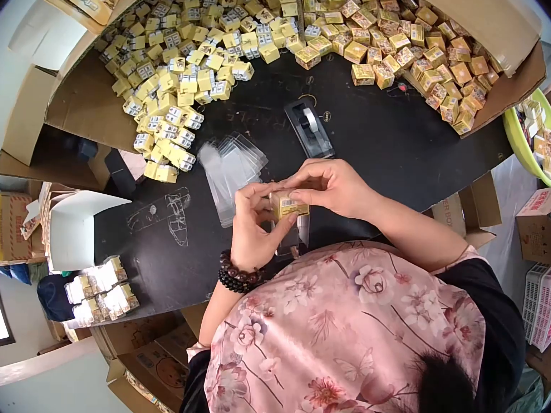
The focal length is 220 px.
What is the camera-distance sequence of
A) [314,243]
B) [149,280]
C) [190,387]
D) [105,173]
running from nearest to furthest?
[190,387] → [314,243] → [149,280] → [105,173]

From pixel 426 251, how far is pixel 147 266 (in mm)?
691

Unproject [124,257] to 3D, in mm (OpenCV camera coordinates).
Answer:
(-505, 167, 592)

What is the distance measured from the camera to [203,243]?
0.517 metres

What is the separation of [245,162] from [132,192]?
16.27 inches

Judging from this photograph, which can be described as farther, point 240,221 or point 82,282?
point 82,282

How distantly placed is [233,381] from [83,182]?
3.205ft

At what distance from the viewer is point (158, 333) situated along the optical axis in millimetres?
1031

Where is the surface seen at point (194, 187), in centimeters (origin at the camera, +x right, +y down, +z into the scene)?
(-20.7, -5.0, 53.6)

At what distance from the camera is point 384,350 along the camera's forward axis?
144mm

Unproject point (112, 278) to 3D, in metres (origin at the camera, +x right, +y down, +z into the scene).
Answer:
(-0.531, 0.232, 0.540)

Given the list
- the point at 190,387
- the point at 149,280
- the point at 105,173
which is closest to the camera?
the point at 190,387

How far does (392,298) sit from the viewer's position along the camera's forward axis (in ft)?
0.619

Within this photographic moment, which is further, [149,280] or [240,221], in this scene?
[149,280]

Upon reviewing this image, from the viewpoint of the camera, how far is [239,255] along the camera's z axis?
303 mm

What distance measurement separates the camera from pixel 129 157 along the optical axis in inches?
21.55

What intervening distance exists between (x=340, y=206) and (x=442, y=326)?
195mm

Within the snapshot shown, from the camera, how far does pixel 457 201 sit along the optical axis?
659 mm

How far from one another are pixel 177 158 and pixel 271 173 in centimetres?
23.9

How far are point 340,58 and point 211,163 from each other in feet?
1.450

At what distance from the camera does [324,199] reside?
28.3 cm

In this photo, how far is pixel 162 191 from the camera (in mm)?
561
